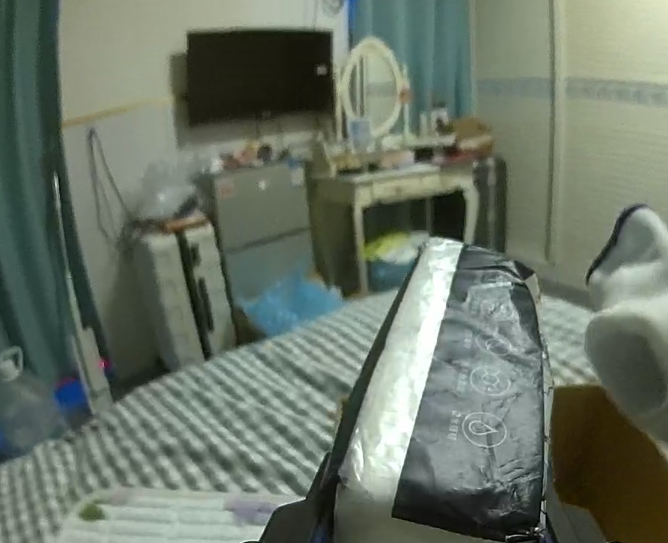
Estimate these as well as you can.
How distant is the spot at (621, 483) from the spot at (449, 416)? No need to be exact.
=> 29cm
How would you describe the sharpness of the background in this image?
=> Soft and blurry
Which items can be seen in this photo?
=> Package, bed, television, oval mirror, dressing table, white sock-like item
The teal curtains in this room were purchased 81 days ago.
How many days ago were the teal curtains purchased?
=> The teal curtains were purchased 81 days ago.
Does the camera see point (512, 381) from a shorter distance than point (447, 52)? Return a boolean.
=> true
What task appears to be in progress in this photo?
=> Handling a package above a bed
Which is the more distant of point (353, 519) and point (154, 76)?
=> Point (154, 76).
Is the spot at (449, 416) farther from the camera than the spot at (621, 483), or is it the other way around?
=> Probably the spot at (621, 483).
